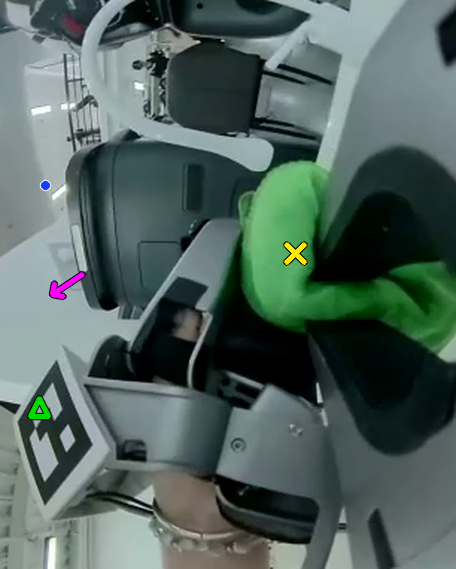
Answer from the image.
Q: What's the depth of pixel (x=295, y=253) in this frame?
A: 8 cm.
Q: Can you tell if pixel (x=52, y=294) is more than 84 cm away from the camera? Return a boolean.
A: True
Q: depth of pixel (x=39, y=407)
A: 9 cm.
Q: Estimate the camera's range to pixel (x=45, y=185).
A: 420 cm.
